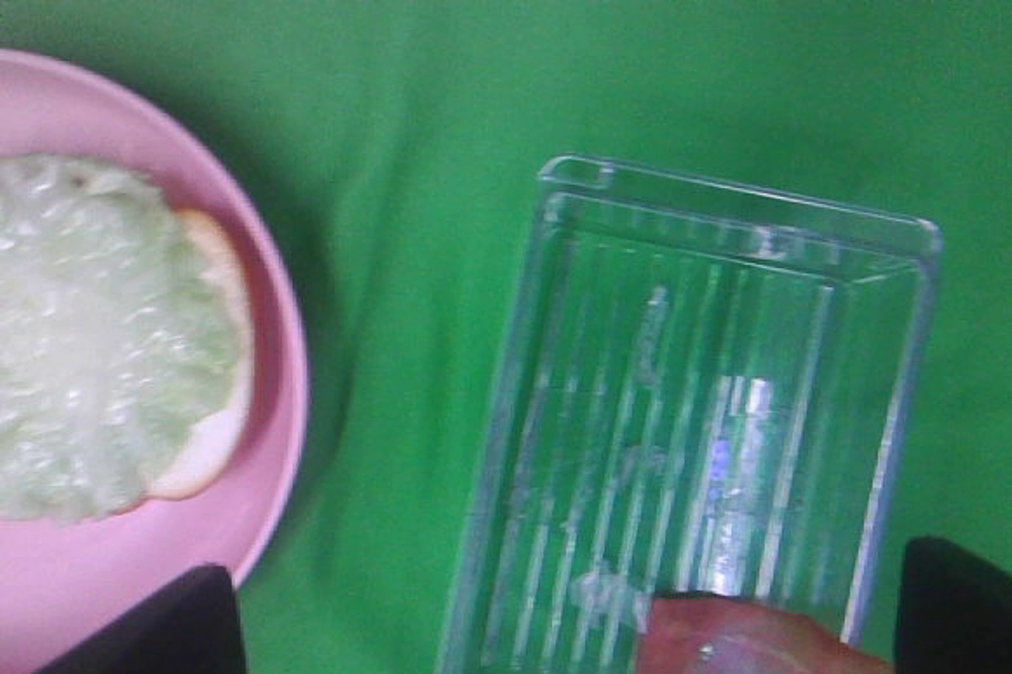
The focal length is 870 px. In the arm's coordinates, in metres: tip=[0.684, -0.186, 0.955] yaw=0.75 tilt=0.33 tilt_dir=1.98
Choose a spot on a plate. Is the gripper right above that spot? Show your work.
Plate: at (72, 579)
Spot straight below the gripper: (483, 442)
Gap right in the picture ≈ -0.140 m
Gap up in the picture ≈ -0.046 m
Picture right, in the arm's axes = (cos(yaw), sin(yaw)) = (cos(0.75), sin(0.75)) = (0.732, 0.682)
Picture up, in the arm's axes = (-sin(yaw), cos(yaw)) = (-0.682, 0.732)
Move = gap right × picture right + gap up × picture up = -0.140 × (0.732, 0.682) + (-0.046) × (-0.682, 0.732) = (-0.071, -0.129) m
Target = tip + move = (0.684, -0.186) + (-0.071, -0.129) = (0.613, -0.315) m
Distance to move = √((-0.071)² + (-0.129)²) = 0.147 m
Lined up (within 0.02 m)? 0.147 ≥ 0.02, so no
